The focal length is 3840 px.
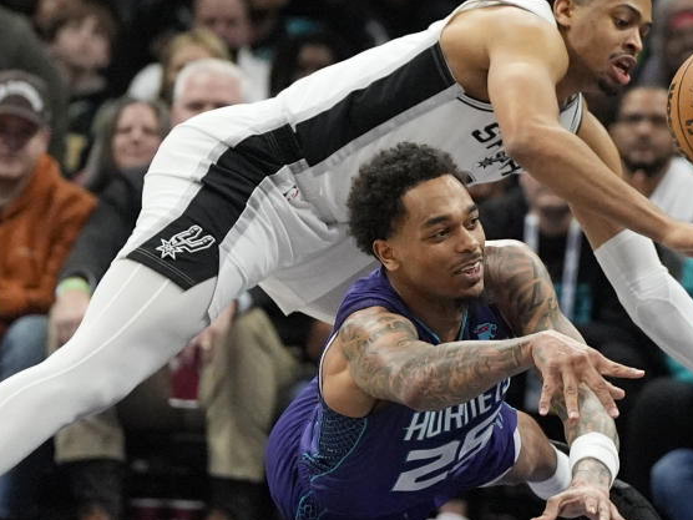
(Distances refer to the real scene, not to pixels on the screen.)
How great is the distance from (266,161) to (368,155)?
0.92ft

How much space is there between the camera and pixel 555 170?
8861 mm

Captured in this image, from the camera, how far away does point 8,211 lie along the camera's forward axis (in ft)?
56.4

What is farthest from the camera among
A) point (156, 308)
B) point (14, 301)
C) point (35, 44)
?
point (35, 44)

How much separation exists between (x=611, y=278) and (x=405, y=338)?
192 centimetres

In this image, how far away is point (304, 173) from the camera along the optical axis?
1005 centimetres

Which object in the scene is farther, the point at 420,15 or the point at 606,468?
the point at 420,15

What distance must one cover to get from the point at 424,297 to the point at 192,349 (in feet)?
25.5

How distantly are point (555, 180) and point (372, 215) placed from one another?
1.42 ft

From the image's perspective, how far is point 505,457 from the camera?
981 cm

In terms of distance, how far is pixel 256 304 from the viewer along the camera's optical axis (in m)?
16.7

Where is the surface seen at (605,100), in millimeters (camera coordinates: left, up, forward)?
(-1189, 733, 17679)

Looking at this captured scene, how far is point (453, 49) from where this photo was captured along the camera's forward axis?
9748mm

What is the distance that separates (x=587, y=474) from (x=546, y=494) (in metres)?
2.37

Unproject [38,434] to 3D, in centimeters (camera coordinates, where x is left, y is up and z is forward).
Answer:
(74, -42, 924)

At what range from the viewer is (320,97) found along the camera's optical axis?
10.0m

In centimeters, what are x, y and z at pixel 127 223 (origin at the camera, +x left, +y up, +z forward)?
(95, 16, 1672)

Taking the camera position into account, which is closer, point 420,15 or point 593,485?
point 593,485

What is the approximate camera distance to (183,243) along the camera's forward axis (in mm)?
9587

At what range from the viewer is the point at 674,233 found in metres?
8.48

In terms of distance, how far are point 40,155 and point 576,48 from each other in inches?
314

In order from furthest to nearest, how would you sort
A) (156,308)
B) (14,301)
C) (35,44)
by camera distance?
(35,44), (14,301), (156,308)

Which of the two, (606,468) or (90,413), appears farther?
(90,413)
